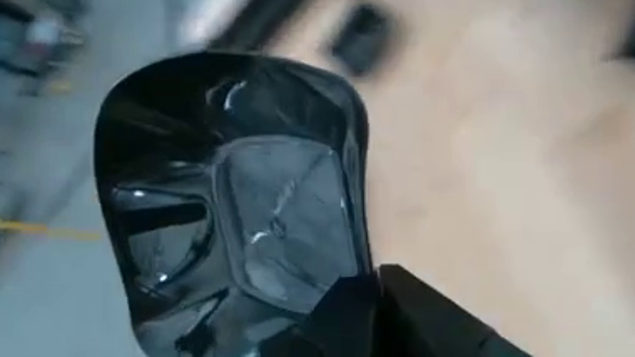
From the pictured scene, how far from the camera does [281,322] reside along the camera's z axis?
0.405ft

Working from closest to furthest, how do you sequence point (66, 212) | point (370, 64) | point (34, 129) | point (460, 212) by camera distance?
point (460, 212) < point (370, 64) < point (66, 212) < point (34, 129)

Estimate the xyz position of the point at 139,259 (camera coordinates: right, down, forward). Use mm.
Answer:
(-44, 20, 132)

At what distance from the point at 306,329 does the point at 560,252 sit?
0.266 m

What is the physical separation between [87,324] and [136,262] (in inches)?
111.78

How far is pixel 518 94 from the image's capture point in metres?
0.346

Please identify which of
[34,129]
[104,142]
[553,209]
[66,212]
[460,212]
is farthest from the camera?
[34,129]

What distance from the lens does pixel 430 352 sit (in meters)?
0.069

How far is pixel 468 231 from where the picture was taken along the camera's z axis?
0.349 metres

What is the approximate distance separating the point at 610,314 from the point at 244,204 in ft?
0.771

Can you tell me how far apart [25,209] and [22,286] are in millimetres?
631

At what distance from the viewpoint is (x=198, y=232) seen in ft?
0.427

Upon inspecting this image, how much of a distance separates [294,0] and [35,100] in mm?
4475

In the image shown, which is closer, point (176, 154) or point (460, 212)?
point (176, 154)

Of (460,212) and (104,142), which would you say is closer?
(104,142)

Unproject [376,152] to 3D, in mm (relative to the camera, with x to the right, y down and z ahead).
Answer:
(47, -20, 426)

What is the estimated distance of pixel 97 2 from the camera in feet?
12.738

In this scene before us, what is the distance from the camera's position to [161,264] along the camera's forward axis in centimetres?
13.2

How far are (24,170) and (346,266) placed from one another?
15.168 ft

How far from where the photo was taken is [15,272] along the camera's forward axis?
366.8 centimetres

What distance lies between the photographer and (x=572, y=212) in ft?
0.996

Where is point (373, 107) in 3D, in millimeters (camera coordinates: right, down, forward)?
(45, -57, 440)

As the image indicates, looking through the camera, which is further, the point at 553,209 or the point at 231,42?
the point at 231,42
